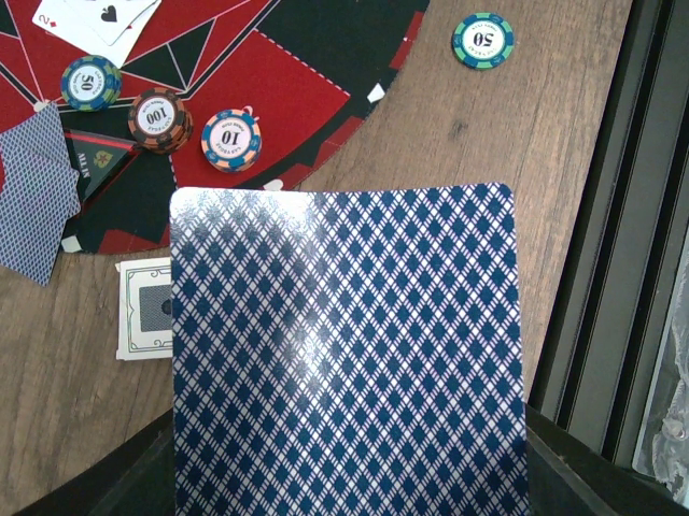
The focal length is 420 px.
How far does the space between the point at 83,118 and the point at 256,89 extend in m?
0.130

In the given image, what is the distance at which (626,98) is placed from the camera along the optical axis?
0.274 meters

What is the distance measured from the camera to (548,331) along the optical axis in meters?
0.271

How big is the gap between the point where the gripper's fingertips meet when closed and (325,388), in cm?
2.8

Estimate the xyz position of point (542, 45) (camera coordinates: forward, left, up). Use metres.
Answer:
(0.281, -0.130, 0.146)

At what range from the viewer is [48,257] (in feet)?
0.963

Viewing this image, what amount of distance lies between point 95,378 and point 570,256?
0.331 metres

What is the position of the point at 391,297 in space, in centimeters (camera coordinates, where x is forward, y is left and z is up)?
(7.2, -0.7, -0.6)

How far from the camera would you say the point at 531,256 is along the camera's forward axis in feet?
0.883

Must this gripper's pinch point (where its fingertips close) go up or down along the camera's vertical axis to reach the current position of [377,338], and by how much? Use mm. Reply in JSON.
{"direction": "up", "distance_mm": 22}

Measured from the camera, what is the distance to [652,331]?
0.842ft

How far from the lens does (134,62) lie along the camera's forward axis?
0.306 meters

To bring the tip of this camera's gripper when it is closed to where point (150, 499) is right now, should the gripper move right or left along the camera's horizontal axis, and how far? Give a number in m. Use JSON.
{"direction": "left", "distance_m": 0.030}

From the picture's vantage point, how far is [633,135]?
271 mm

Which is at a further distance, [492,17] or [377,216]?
[492,17]

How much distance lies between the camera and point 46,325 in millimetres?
296

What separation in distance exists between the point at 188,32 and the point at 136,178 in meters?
0.114

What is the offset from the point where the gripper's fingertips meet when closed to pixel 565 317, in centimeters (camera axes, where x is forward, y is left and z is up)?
(16.8, -13.5, 0.0)

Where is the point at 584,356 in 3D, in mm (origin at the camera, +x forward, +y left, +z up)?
(260, -146, -59)

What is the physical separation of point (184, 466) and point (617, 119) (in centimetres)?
31.3

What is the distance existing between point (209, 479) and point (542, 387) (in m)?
0.245

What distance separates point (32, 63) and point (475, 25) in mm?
325

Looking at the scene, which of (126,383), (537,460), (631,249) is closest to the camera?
(537,460)

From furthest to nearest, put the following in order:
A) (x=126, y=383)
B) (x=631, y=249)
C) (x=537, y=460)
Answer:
1. (x=126, y=383)
2. (x=631, y=249)
3. (x=537, y=460)

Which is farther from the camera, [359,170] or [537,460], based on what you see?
[359,170]

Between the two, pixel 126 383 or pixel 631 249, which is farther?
pixel 126 383

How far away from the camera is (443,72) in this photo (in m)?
0.286
